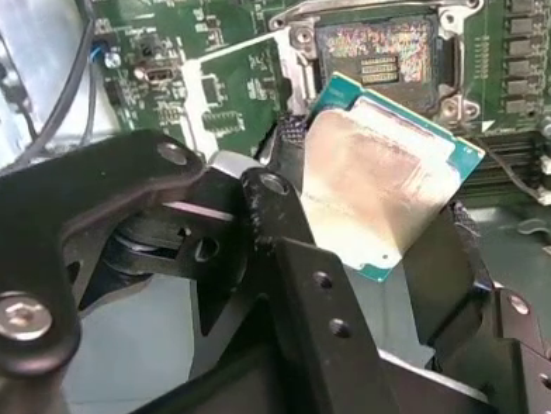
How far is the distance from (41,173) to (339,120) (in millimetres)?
72

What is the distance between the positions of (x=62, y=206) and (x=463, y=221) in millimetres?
100

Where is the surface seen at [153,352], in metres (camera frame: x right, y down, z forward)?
(-0.059, 0.071, 0.275)

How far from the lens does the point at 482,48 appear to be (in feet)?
0.89

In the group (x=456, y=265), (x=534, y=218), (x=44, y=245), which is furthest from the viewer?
(x=534, y=218)

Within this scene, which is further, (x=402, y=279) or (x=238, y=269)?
(x=402, y=279)

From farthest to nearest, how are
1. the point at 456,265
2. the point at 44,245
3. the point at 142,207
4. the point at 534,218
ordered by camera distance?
the point at 534,218 → the point at 456,265 → the point at 142,207 → the point at 44,245

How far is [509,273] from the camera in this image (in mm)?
280

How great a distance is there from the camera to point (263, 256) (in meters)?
0.09

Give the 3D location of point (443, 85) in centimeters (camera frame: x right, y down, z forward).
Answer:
(8.6, -6.2, 28.1)

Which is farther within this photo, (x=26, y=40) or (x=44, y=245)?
(x=26, y=40)

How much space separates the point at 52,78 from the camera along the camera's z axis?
0.32 m

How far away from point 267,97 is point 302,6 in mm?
51

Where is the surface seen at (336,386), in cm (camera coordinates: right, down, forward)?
(0.7, 2.2, 6.7)

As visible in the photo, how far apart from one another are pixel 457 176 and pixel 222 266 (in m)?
0.07

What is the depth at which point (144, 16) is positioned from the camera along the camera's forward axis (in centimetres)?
28.2

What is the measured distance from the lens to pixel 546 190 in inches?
11.57

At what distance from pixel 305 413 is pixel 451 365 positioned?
0.185 ft

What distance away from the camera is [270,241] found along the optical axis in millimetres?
94

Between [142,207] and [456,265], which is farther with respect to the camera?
[456,265]

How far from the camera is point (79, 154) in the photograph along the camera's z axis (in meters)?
0.09

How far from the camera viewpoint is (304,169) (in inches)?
5.32

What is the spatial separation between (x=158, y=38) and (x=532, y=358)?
0.25 m
